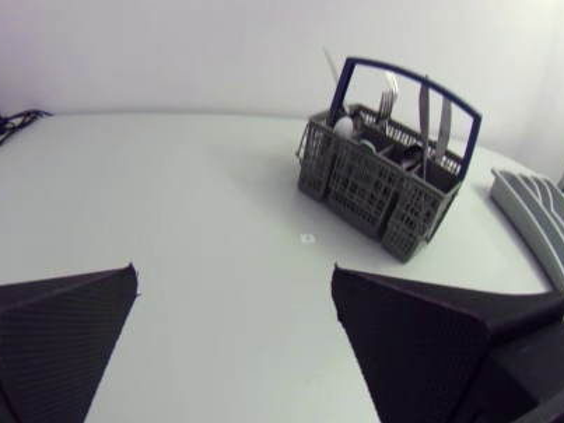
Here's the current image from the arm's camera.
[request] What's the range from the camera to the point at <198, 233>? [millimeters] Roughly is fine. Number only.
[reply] 396
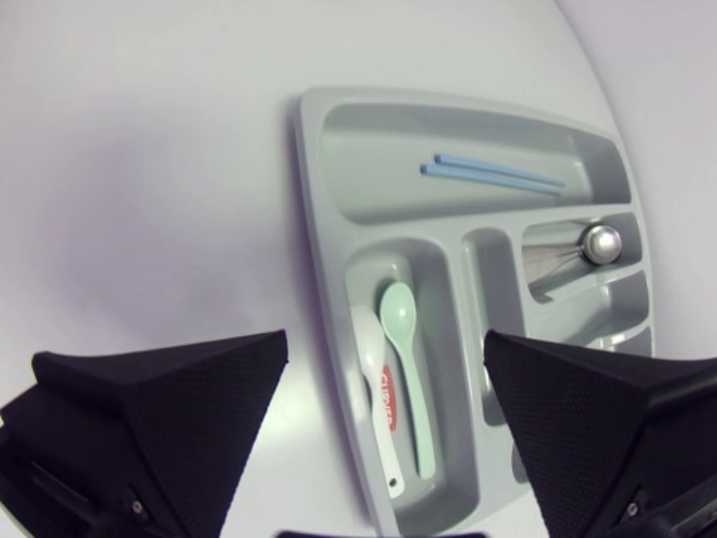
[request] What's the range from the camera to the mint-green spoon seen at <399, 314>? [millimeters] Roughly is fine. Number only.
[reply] 197
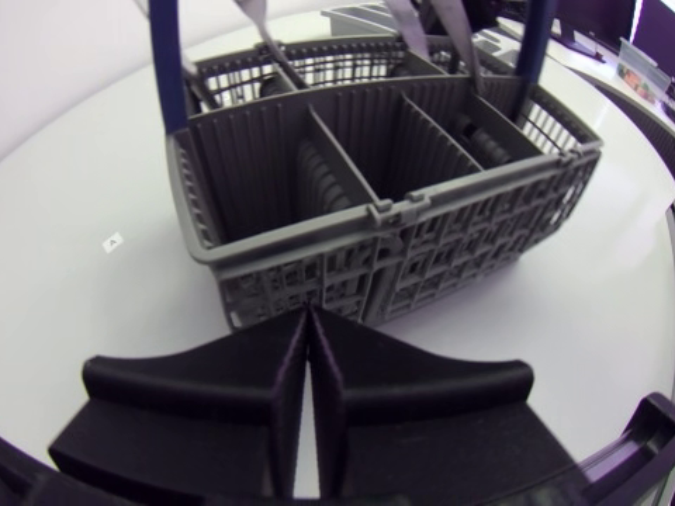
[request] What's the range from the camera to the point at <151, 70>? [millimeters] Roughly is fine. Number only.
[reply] 414
